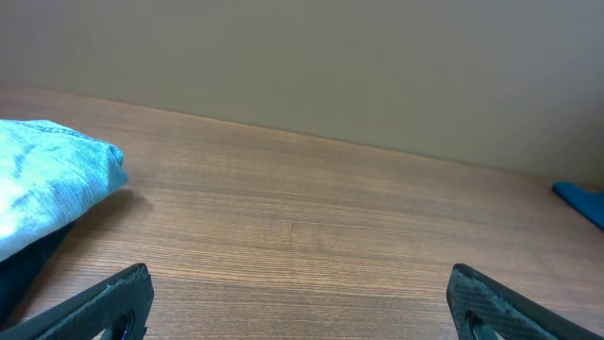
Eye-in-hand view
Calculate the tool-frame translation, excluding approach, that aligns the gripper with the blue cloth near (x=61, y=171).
To line the gripper up with the blue cloth near (x=61, y=171) in its own frame, it should move 0.214 metres left and 0.047 metres down.
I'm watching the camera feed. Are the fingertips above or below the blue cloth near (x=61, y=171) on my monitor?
In the camera image, the fingertips are below the blue cloth near (x=61, y=171).
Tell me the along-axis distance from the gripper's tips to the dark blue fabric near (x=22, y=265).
Along the gripper's pointing direction, the dark blue fabric near (x=22, y=265) lies ahead of the fingertips by 0.106 metres.
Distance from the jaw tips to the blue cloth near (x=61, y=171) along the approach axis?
The gripper's remaining advance to be level with the blue cloth near (x=61, y=171) is 0.171 metres.
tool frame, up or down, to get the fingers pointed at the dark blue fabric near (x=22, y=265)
In the end effector's frame, pointing straight at the dark blue fabric near (x=22, y=265) requires the gripper to move down.
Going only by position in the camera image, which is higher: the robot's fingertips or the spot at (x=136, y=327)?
In the camera image, the robot's fingertips appear higher than the spot at (x=136, y=327).
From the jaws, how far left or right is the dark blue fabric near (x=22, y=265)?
Seen from the wrist camera, the dark blue fabric near (x=22, y=265) is offset from the fingertips by 0.215 metres left.
